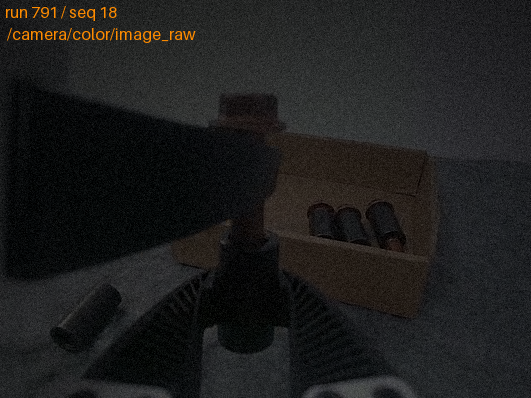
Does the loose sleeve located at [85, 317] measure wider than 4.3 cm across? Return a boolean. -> false
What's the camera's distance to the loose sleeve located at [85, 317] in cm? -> 20.1 cm
